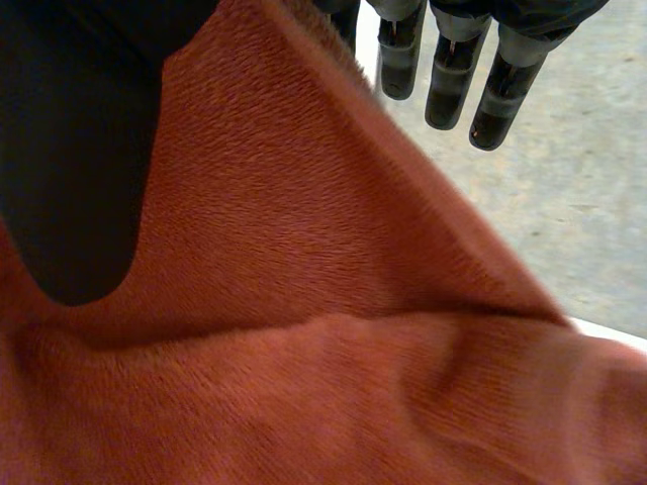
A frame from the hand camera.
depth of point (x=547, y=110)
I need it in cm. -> Around 53.8 cm
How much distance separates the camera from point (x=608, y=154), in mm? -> Around 481 mm
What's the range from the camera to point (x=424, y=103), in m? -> Around 0.715 m
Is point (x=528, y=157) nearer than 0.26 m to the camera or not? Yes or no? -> No
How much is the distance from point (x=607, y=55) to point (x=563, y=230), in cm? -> Around 21.9 cm
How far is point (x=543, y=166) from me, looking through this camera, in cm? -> Around 54.4 cm
